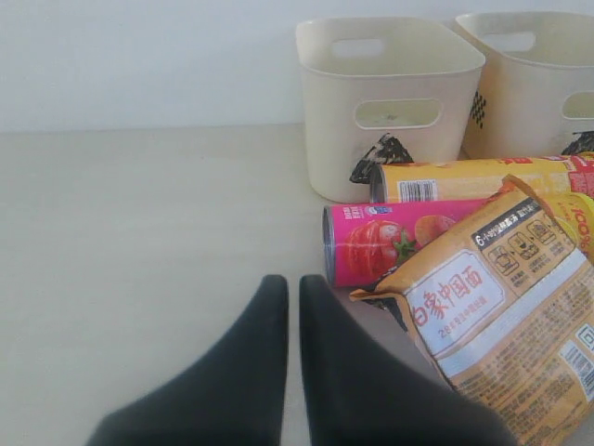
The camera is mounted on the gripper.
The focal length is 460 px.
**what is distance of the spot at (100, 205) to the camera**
51.5 cm.

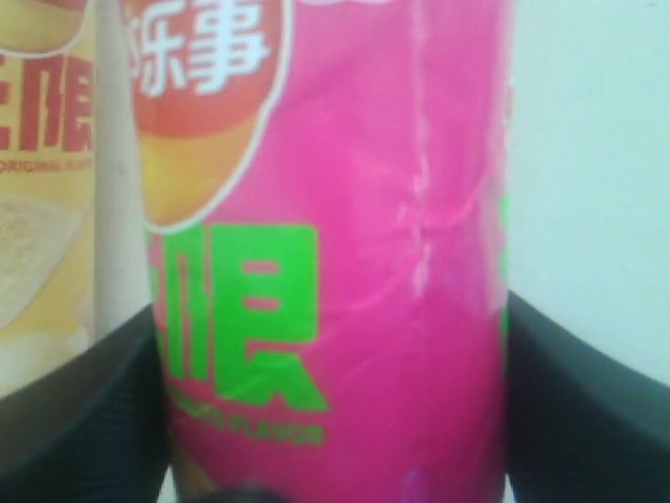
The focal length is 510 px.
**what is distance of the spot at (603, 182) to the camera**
18.9 cm.

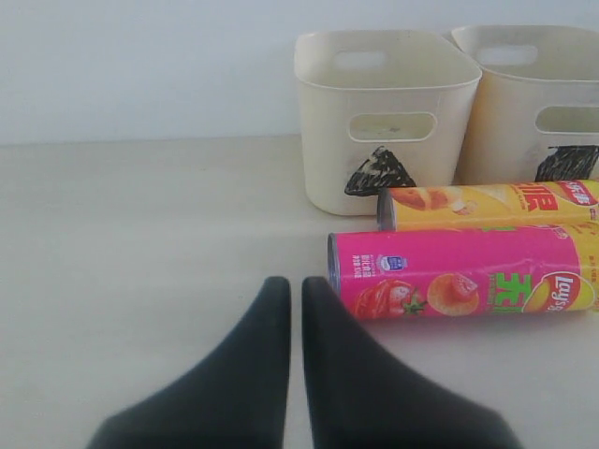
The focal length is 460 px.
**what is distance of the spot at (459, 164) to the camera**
53.2 cm.

